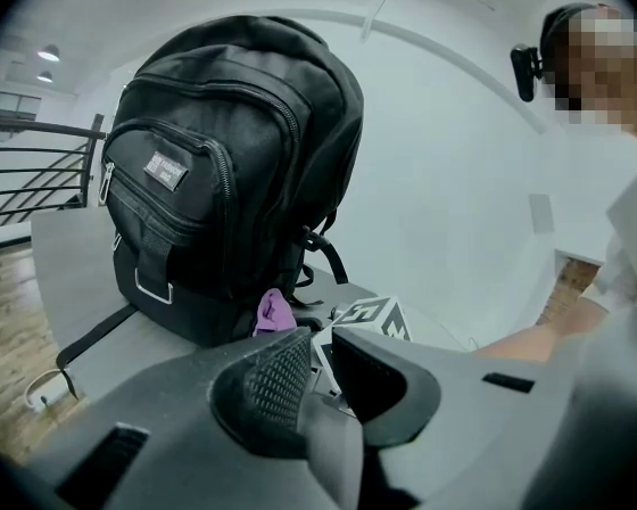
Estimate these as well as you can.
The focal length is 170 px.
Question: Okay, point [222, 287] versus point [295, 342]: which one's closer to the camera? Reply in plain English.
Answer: That's point [295, 342].

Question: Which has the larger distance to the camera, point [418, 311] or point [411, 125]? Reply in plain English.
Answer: Probably point [418, 311].

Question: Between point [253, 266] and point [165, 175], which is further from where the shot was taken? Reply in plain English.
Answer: Point [253, 266] is further away.

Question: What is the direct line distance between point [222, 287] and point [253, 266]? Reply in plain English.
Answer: Close to 44 mm.

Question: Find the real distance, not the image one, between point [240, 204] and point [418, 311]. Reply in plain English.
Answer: I get 926 mm.

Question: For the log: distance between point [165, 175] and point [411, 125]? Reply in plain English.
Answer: Estimated: 908 mm.

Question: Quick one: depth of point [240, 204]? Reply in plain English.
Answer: 116 mm.

